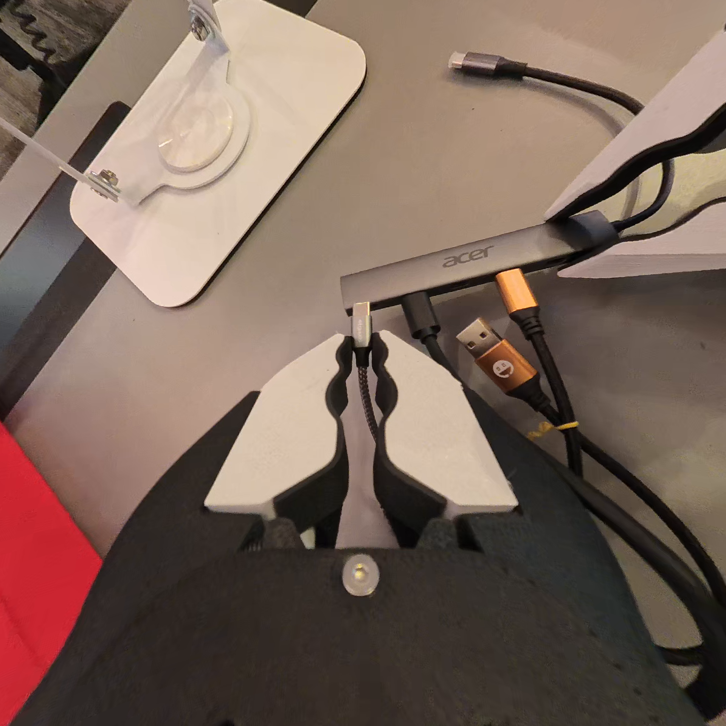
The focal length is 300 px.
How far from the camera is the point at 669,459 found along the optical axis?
0.138 metres

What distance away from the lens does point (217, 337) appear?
204 millimetres

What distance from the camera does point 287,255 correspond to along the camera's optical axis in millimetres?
201

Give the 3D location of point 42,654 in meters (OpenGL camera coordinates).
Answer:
(-0.149, -0.136, -0.142)

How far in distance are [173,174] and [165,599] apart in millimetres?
270

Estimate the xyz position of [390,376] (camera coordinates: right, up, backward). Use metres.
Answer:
(0.009, -0.004, -0.099)

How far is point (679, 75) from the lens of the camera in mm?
97

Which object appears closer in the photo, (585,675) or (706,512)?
(585,675)

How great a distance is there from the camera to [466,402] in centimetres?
8.9

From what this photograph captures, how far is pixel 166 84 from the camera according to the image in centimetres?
24.5

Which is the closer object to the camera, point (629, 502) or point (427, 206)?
point (629, 502)

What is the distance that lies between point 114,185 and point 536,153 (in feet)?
0.924

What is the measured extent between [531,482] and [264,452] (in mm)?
62

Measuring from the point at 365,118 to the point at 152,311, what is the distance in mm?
198

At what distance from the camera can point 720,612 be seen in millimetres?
56

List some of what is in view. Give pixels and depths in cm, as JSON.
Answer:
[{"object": "silver USB-C plug", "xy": [361, 320], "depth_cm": 13.4}, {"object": "orange plug", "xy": [514, 290], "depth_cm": 12.4}, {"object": "black plug", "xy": [418, 314], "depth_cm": 13.0}, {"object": "slim grey hub", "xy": [452, 267], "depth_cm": 13.6}, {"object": "grey plug", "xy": [479, 62], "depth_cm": 18.0}]

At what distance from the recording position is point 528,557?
0.054 meters

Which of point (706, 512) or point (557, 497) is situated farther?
point (706, 512)
